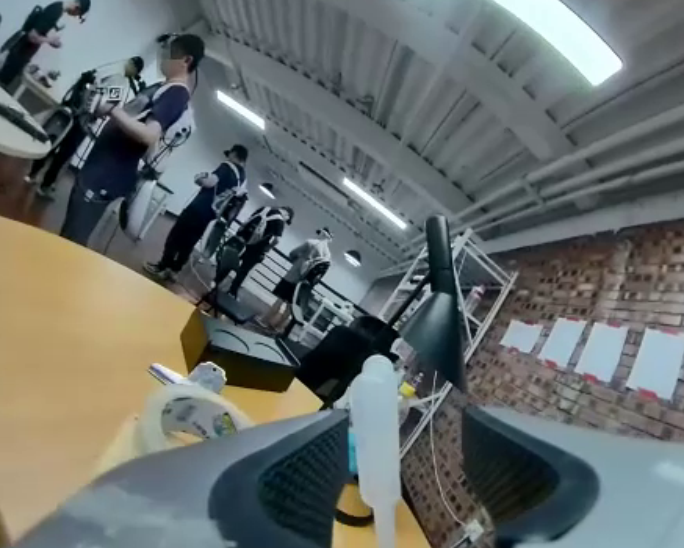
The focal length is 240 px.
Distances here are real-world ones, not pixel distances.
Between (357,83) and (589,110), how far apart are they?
7.792 feet

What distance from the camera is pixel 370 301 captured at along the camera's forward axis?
13.916ft

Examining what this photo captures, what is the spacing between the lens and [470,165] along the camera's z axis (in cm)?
230.1

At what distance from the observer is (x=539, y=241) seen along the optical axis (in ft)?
5.403

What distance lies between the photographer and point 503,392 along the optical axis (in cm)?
112.8

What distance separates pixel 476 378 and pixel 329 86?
12.142 feet

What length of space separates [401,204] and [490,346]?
3078 millimetres

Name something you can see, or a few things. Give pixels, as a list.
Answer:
- tape roll [190,417]
- white stick [378,443]

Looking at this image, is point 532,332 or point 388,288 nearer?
point 532,332

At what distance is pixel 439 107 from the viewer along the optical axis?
1951mm

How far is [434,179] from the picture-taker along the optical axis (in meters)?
2.803

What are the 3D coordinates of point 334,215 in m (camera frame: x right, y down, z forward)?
(-0.165, -1.111, 4.513)

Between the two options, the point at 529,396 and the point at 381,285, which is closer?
the point at 529,396

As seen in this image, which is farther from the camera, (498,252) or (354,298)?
(354,298)

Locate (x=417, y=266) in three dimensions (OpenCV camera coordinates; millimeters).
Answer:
(869, -88, 2666)

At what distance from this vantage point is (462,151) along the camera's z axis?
7.288ft

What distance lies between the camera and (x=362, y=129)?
9.273 ft

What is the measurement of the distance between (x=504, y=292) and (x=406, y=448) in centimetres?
154.0
